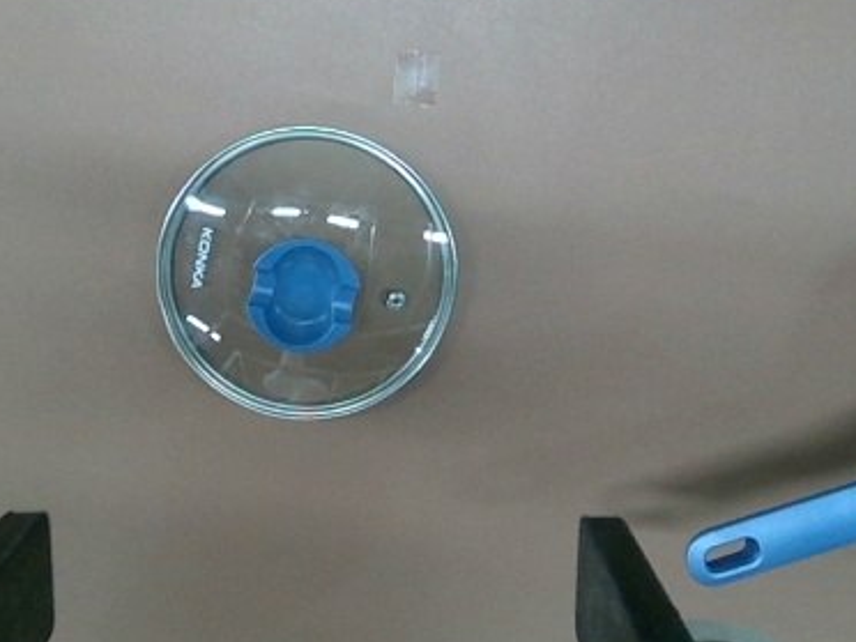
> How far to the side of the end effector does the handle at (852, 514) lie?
Probably 24.8 centimeters to the right.
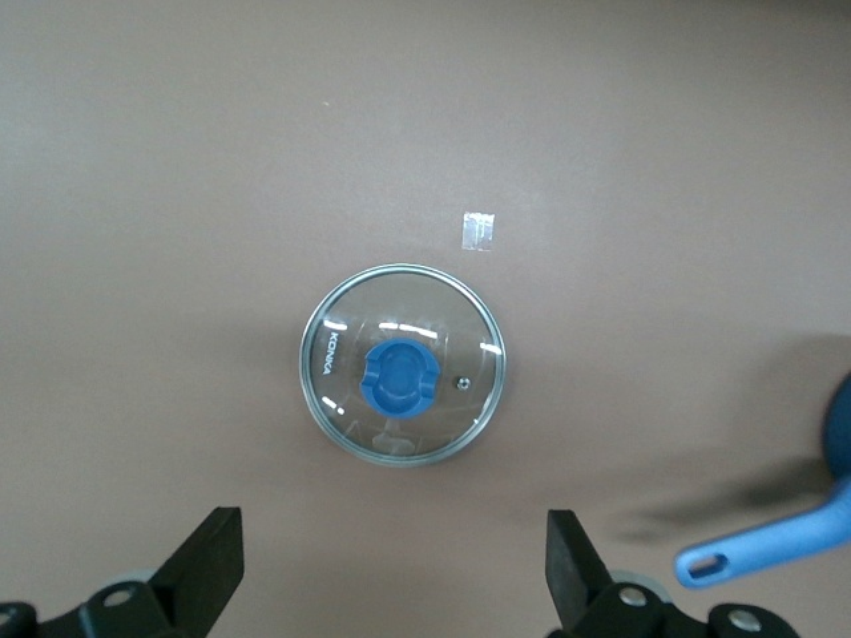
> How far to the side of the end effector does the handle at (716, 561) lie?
Probably 21.0 centimeters to the right.
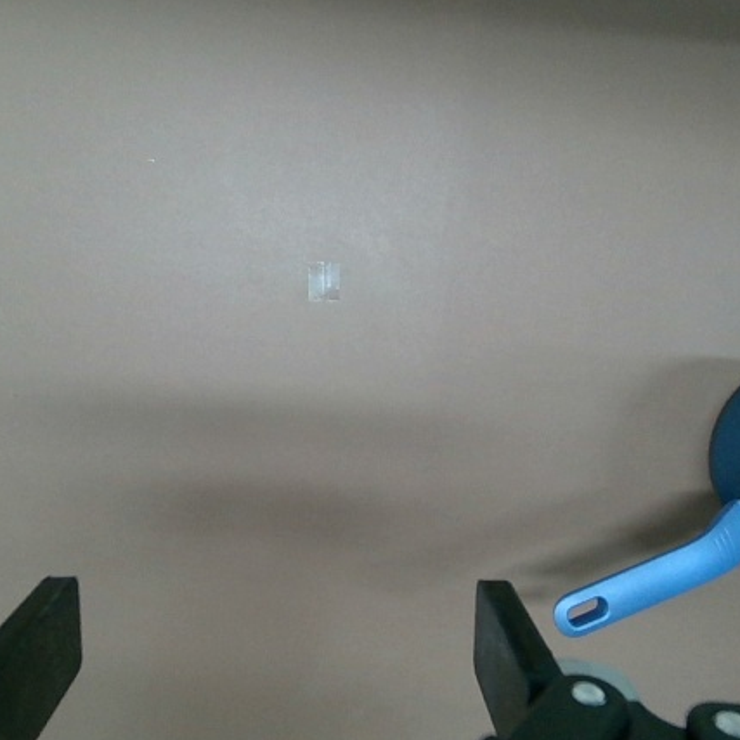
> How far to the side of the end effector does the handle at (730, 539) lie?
Probably 29.1 centimeters to the right.
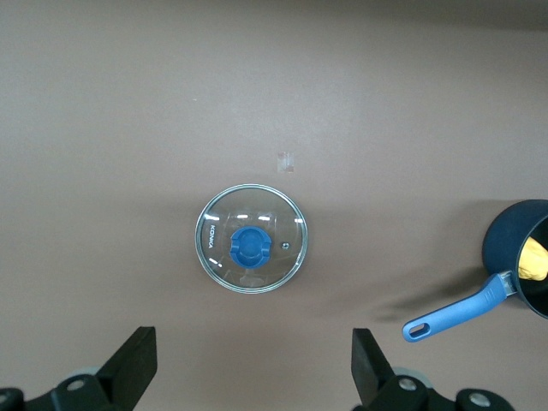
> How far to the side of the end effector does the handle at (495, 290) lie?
Probably 30.7 centimeters to the right.
